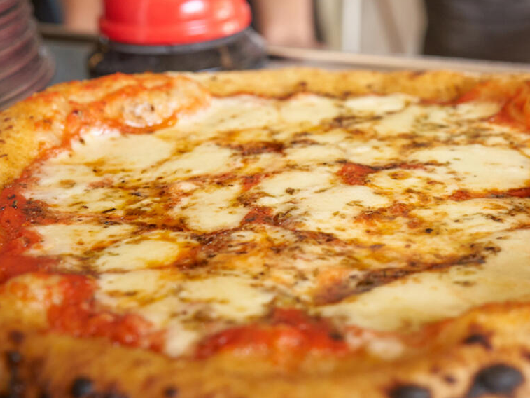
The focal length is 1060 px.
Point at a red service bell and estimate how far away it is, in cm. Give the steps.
Location: (174, 15)
Endpoints: (101, 17), (248, 15)
Size in pixels = √((248 − 101)² + (17 − 15)²) = 147 px
True size ≈ 7.3 cm
Depth = focal length × true size / size in pixels = 1060 × 7.3 / 147 = 52.6 cm
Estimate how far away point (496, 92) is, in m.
0.46
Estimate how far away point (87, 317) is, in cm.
31.7
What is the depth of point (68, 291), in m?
0.33
